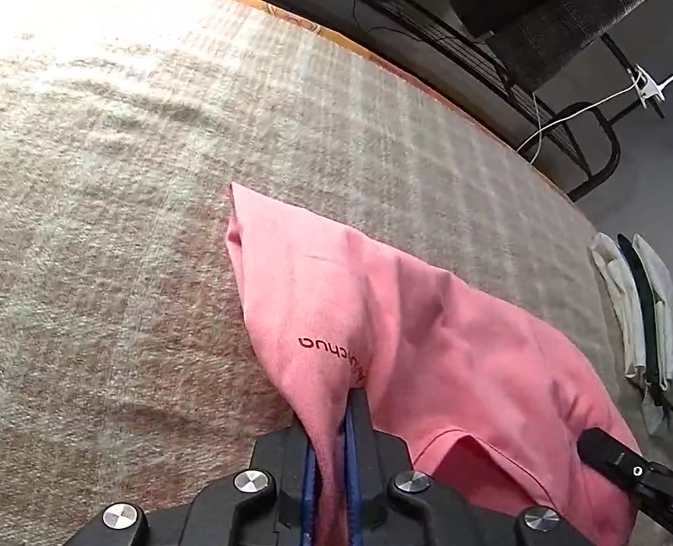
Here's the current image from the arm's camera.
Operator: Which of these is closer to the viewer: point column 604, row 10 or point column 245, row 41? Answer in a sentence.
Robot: Of point column 604, row 10 and point column 245, row 41, the one in front from the camera's view is point column 245, row 41.
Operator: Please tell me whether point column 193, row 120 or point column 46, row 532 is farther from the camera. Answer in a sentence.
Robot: Between point column 193, row 120 and point column 46, row 532, the one lying at greater depth is point column 193, row 120.
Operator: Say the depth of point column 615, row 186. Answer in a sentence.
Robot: Measured from the camera, point column 615, row 186 is 1308 millimeters away.
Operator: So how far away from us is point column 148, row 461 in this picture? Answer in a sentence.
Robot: The depth of point column 148, row 461 is 122 millimeters.
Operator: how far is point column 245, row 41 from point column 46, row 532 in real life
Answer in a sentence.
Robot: The vector from point column 46, row 532 to point column 245, row 41 has a length of 302 millimeters.
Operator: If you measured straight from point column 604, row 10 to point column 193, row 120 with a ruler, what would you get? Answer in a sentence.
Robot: The distance separating point column 604, row 10 and point column 193, row 120 is roughly 776 millimeters.
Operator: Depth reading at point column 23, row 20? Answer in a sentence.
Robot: The camera sees point column 23, row 20 at a depth of 173 millimeters.
